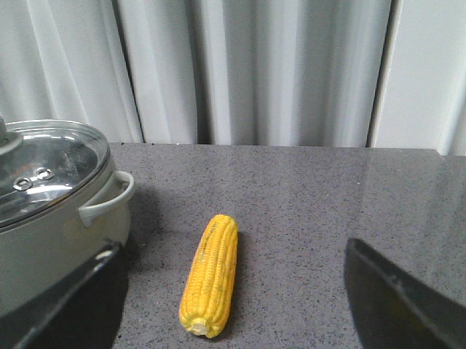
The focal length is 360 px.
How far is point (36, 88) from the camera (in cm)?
76.0
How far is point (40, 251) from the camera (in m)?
0.337
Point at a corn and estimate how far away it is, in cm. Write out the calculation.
Pixel: (212, 273)
Opposite edges: (190, 269), (234, 281)
Apparent size = √((234 - 190)² + (281 - 269)²) = 46 px
Real size ≈ 5.0 cm
Depth = focal length × real size / apparent size = 360 × 5.0 / 46 = 39.1 cm
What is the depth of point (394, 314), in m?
0.079
